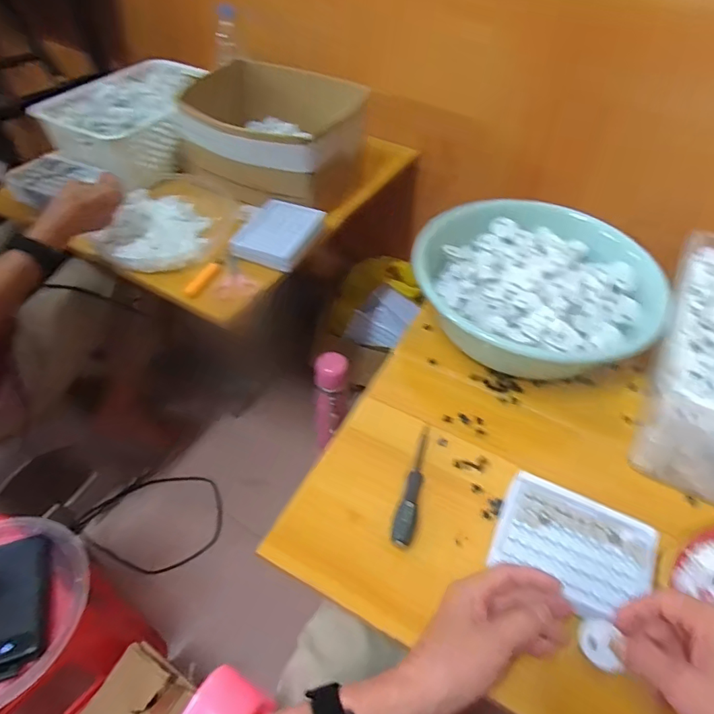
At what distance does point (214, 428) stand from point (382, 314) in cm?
43.4

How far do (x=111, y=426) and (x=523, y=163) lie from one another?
3.045ft

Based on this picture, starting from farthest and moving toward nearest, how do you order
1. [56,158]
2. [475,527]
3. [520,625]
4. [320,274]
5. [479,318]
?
[320,274]
[56,158]
[479,318]
[475,527]
[520,625]

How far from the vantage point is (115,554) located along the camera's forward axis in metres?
0.864

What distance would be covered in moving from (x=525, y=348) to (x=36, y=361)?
646 millimetres

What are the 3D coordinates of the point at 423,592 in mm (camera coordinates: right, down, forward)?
(60, 214, 452)

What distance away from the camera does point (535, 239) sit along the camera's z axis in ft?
2.226

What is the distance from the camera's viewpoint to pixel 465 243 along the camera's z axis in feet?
2.282

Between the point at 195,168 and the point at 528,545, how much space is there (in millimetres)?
774

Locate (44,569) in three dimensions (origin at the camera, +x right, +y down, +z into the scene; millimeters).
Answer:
(-386, 262, 614)

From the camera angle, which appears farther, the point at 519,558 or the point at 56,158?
the point at 56,158

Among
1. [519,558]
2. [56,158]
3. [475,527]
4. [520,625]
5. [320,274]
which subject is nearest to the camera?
[520,625]

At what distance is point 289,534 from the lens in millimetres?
462

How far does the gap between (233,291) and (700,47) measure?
0.675 metres

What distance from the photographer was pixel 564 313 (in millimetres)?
593

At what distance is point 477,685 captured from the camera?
13.58 inches

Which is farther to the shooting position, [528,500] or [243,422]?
[243,422]

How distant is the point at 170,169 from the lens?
83.9 cm

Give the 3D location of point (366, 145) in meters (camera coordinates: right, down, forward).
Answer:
(0.016, -0.363, 0.853)

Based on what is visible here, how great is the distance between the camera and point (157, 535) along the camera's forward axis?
90.8cm

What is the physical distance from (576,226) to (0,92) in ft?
4.846

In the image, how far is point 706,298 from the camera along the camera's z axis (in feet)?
1.729

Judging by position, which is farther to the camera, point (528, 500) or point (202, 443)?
point (202, 443)
